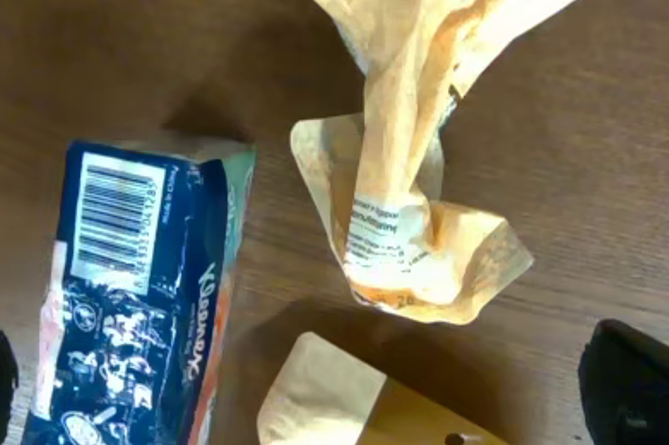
Operator: Which sideways move, left or right, gets the gripper away from the blue pack at 139,291?
Robot: Right
Operator: Would advancing the gripper 6.7 inches along its pointing direction leave the fingertips short of the point level with the blue pack at 139,291? True or false?
Robot: False
